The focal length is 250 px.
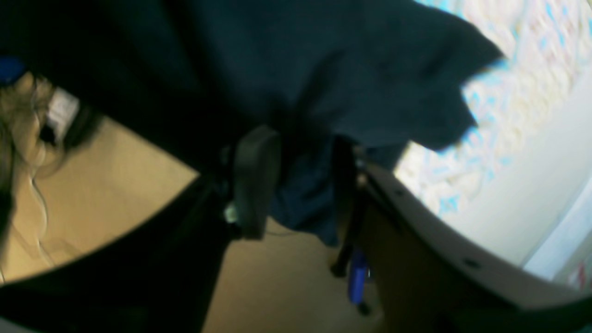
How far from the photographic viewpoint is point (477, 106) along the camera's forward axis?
0.792ft

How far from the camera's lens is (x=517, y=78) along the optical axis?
243 mm

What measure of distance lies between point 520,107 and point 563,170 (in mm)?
165

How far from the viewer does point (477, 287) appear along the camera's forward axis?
4.7cm

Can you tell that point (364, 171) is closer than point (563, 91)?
Yes

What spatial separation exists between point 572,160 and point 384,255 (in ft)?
1.41

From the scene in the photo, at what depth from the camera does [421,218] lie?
0.07m

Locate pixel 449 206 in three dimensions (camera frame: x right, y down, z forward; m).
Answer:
(0.176, 0.045, 0.289)

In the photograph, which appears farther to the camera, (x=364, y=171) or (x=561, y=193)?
(x=561, y=193)

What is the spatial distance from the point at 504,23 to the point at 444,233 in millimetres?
248

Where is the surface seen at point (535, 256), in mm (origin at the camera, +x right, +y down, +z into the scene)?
(384, 145, 401)

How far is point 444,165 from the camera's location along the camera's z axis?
0.26m

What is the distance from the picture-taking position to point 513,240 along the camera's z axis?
14.21 inches

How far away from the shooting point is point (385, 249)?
7.8 centimetres

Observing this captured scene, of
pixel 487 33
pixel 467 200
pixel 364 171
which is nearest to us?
pixel 364 171

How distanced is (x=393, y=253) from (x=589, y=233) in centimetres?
62.0

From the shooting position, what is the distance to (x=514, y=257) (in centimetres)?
37.8

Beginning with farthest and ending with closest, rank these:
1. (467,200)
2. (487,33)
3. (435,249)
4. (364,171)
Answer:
(467,200) → (487,33) → (364,171) → (435,249)

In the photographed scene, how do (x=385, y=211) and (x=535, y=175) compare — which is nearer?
(x=385, y=211)

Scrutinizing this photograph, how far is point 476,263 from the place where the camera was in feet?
0.17

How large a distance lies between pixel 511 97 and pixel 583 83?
0.12 m

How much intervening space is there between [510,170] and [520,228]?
0.386ft

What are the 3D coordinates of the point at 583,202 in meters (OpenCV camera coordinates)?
(0.453, 0.057, 0.390)
